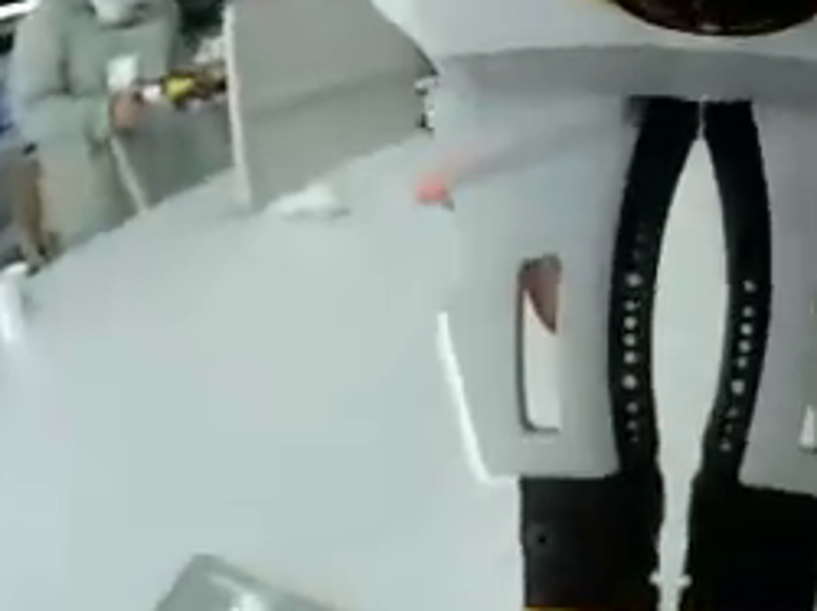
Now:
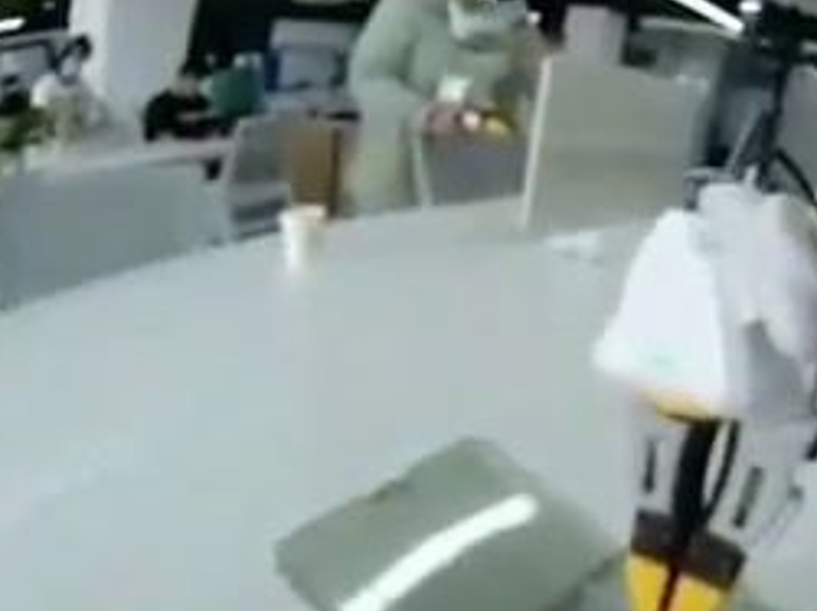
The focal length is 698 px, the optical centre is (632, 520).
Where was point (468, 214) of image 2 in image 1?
[187, 205]
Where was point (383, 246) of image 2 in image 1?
[103, 278]
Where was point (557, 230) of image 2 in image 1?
[280, 194]
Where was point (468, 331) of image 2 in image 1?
[199, 355]
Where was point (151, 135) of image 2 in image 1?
out of view
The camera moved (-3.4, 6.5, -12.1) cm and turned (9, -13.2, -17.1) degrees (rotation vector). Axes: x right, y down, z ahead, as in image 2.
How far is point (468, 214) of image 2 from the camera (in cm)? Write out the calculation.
Match in image 1: (187, 205)
Lens distortion: too large to triangulate
Estimated depth ≈ 145.7 cm
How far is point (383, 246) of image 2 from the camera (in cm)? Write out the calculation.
Match in image 1: (103, 278)
Lens distortion: too large to triangulate
Estimated depth ≈ 110.9 cm
